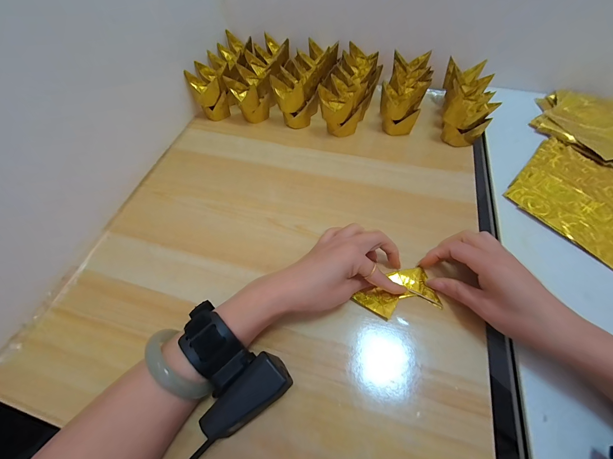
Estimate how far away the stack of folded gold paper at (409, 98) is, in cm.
42.4
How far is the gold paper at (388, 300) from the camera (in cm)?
27.7
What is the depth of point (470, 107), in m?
0.376
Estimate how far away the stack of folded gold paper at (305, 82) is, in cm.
45.0
